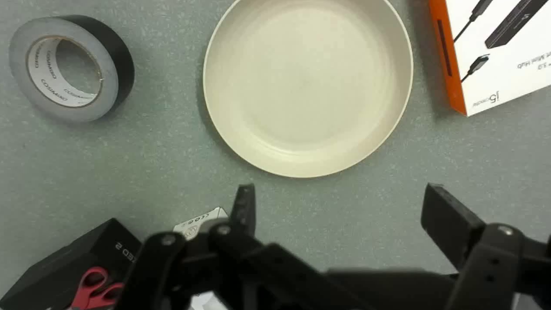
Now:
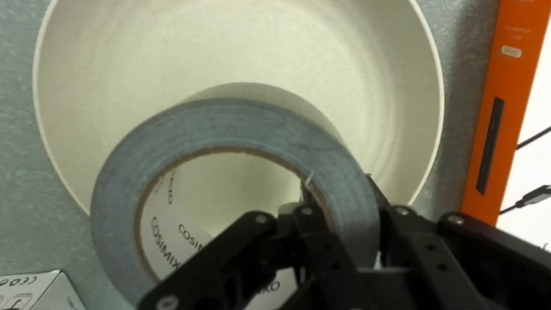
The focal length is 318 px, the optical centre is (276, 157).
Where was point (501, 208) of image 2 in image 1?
[461, 78]
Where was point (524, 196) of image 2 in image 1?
[470, 67]
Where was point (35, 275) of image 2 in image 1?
[207, 213]
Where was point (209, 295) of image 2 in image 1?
on the gripper
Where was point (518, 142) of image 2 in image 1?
[453, 37]
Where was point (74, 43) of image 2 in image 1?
[215, 64]
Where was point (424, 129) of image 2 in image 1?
[403, 49]
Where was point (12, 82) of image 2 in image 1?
[182, 97]
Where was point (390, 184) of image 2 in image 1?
[396, 87]
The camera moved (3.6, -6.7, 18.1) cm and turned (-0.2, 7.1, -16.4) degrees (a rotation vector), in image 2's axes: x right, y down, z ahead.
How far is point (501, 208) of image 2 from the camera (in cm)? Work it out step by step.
In image 1: (461, 78)
Lens distortion: small
Corrected for the turn = (461, 78) rotated by (0.2, -7.1, 16.4) degrees = (426, 128)
Parallax in y = 128 − 208 = -80 px
Pixels from centre = 128 − 157 = -29 px
Depth = (focal length × move down − pixels from centre × move ahead) / parallax = (318 × (-6.7) − (-29) × 18.1) / (-80) = (-2130.6 − (-524.9)) / (-80) = -1605.7 / (-80) = 20.1 cm
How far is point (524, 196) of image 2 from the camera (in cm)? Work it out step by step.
In image 1: (470, 67)
Lens distortion: small
Corrected for the turn = (470, 67) rotated by (0.2, -7.1, 16.4) degrees = (436, 121)
Parallax in x = 436 − 524 = -88 px
Pixels from centre = 436 − 276 = 160 px
Depth = (focal length × move right − pixels from centre × move ahead) / parallax = (318 × 3.6 − 160 × 18.1) / (-88) = (1144.8 − 2896) / (-88) = -1751.2 / (-88) = 19.9 cm
